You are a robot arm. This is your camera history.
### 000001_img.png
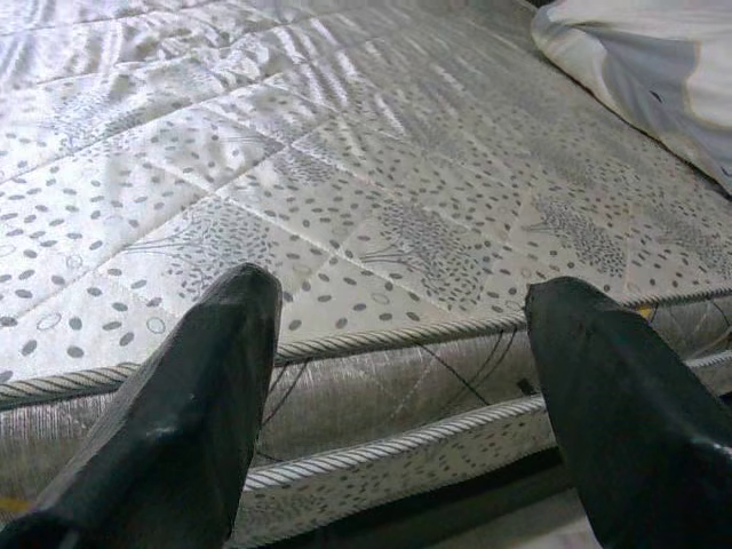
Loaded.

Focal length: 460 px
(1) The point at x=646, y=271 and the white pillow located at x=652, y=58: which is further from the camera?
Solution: The white pillow located at x=652, y=58
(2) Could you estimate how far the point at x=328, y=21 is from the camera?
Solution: About 71.7 cm
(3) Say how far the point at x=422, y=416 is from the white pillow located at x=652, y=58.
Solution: About 66.3 cm
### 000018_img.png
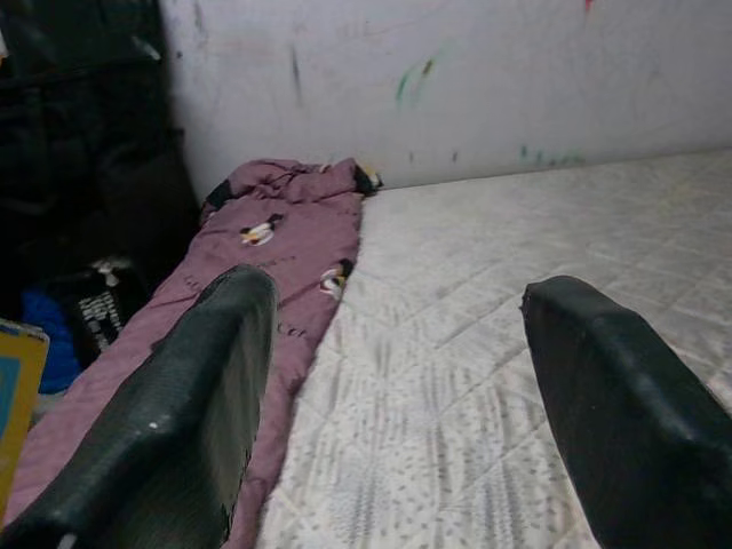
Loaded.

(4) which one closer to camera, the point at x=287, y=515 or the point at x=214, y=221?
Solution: The point at x=287, y=515
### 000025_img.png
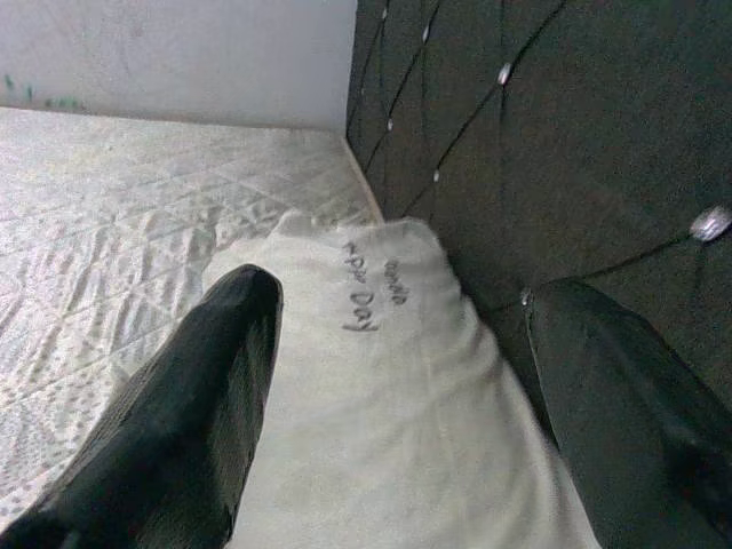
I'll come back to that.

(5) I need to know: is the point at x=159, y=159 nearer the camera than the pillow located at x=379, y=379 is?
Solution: No
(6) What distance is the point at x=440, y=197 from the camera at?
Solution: About 68.4 cm
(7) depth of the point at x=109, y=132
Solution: About 115.6 cm
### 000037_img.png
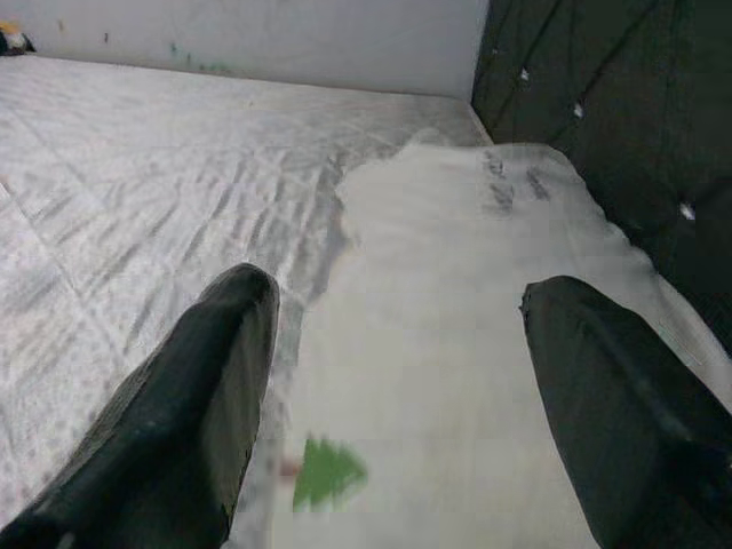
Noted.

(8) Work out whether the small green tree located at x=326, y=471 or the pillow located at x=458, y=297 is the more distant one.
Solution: The pillow
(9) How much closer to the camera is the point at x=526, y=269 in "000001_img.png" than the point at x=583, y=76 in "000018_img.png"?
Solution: 81.4 cm
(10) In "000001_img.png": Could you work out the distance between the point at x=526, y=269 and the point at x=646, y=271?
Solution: About 12.7 cm
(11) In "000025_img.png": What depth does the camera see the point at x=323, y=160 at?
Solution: About 118.3 cm
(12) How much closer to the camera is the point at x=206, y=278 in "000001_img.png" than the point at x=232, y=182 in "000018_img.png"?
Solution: 107.4 cm
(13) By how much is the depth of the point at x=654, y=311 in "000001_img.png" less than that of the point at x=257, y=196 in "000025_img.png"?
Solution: 61.2 cm
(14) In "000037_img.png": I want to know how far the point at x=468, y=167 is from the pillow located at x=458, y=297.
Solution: About 21.7 cm
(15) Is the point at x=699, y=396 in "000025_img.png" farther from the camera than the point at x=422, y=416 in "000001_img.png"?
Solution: No
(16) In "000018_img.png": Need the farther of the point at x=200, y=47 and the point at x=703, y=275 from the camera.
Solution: The point at x=200, y=47
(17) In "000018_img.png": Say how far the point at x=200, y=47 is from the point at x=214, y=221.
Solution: About 47.4 cm
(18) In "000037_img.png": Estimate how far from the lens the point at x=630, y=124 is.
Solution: About 52.7 cm
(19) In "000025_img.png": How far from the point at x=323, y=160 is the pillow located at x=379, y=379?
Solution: About 88.6 cm
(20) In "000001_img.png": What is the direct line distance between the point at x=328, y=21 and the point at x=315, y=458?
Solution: About 66.1 cm
